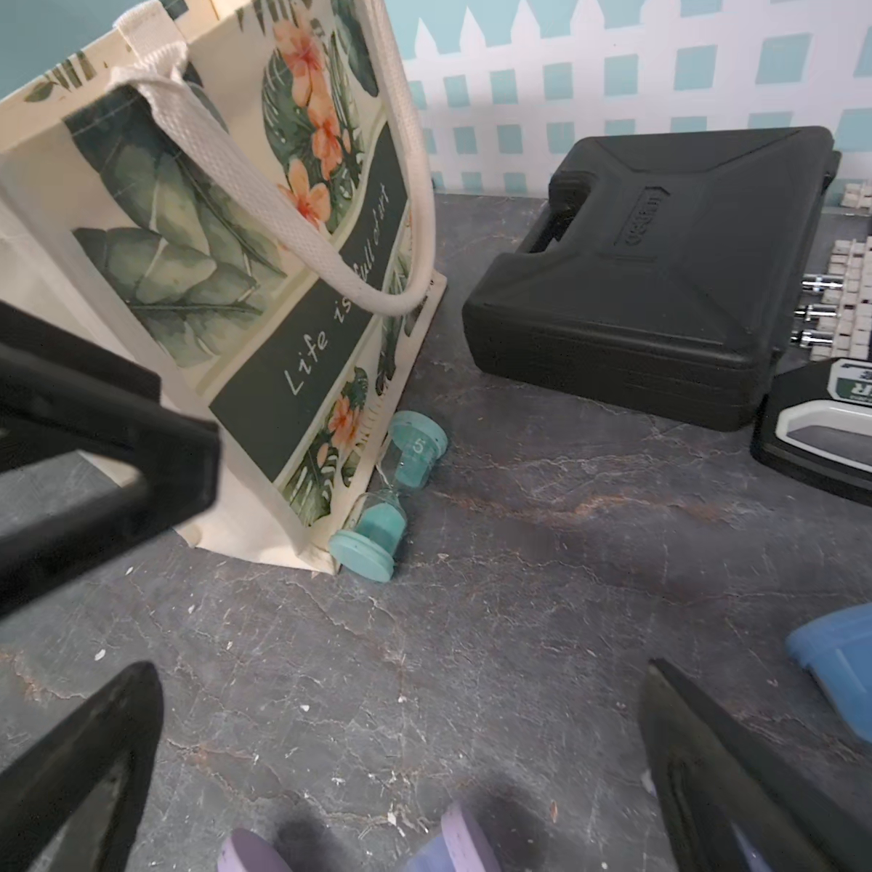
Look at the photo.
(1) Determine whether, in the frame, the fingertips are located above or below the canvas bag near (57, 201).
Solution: below
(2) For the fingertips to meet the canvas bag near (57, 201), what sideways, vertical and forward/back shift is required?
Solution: left by 124 mm / up by 76 mm / forward by 124 mm
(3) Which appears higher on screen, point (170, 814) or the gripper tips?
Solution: the gripper tips
